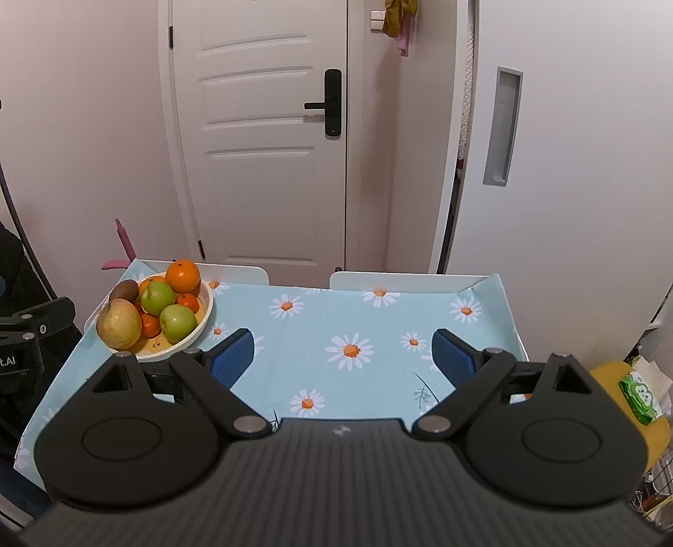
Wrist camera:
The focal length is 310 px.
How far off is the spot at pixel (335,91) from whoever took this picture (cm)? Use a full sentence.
Measured from the camera, the spot at pixel (335,91) is 109.3 centimetres away.
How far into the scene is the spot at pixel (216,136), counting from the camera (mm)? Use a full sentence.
From the lens, the spot at pixel (216,136) is about 1227 millimetres away.
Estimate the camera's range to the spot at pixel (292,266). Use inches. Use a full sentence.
The depth of the spot at pixel (292,266) is 62.4 inches.
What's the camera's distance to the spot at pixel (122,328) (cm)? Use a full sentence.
The spot at pixel (122,328) appears at a camera distance of 33.5 centimetres.
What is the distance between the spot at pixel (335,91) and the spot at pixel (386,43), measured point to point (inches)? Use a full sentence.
Measured point to point, the spot at pixel (335,91) and the spot at pixel (386,43) are 11.1 inches apart.
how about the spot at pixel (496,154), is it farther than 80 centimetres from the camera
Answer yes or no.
no
